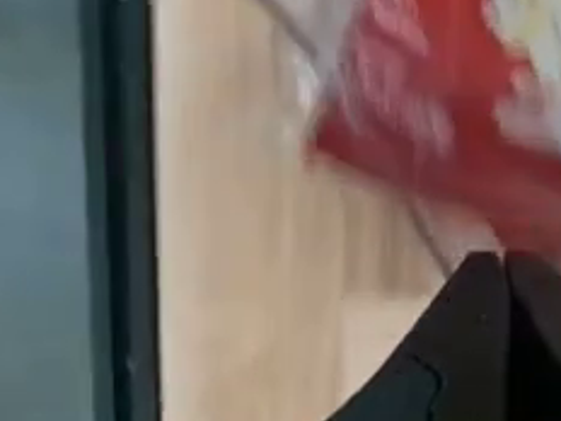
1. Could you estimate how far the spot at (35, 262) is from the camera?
1238 millimetres
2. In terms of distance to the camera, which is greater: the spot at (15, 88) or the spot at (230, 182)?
the spot at (15, 88)
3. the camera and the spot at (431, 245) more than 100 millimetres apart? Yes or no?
yes
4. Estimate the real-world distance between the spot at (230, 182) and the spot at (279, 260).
26 millimetres
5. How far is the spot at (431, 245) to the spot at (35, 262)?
1096 millimetres
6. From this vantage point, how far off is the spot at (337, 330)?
229 millimetres
